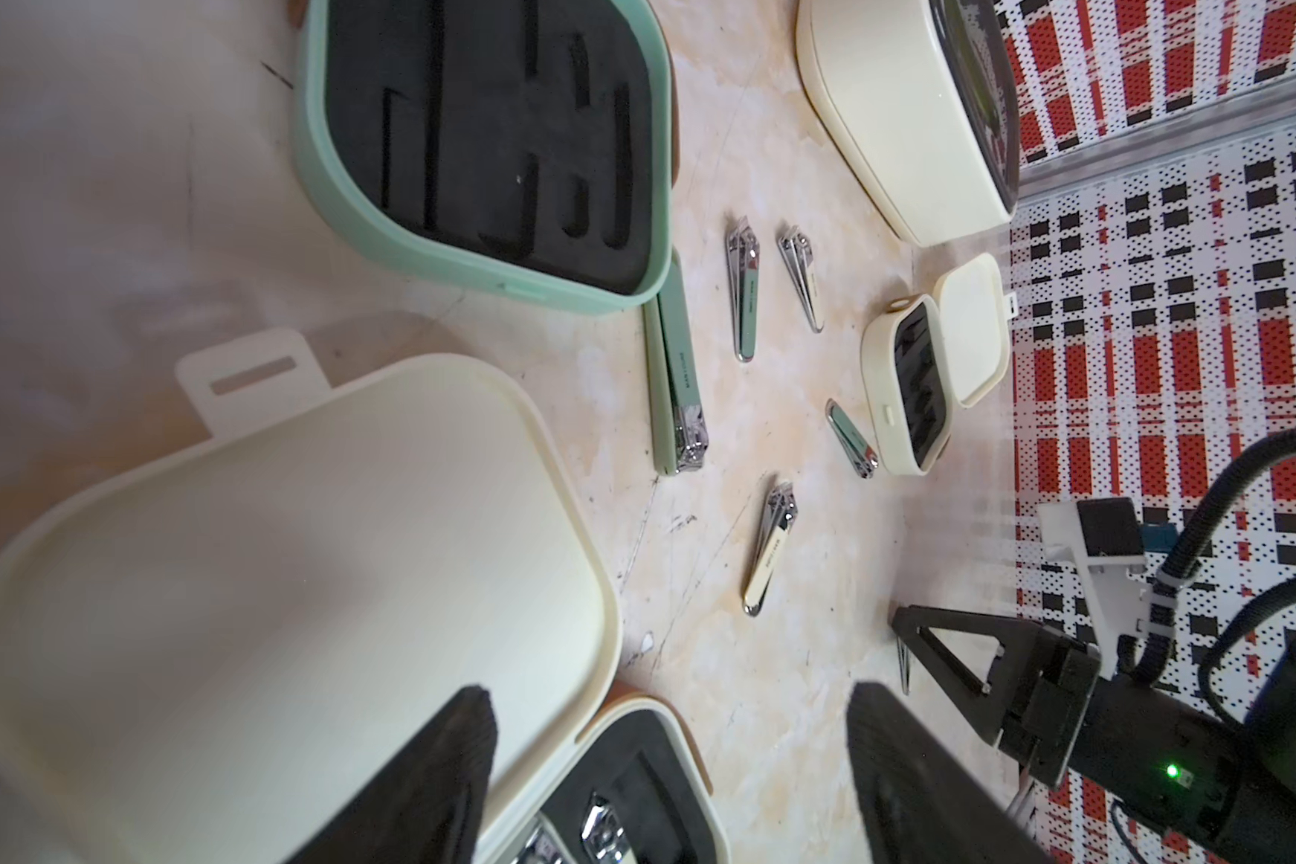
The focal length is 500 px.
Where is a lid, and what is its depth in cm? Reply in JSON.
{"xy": [976, 309], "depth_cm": 42.7}
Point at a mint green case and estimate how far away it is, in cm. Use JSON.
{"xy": [411, 253], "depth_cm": 11.8}
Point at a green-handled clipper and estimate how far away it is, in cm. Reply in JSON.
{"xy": [679, 424], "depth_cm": 18.9}
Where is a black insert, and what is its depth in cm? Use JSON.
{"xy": [485, 86], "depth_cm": 13.8}
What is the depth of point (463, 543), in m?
0.140
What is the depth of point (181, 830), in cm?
9.8
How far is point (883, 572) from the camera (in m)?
0.341
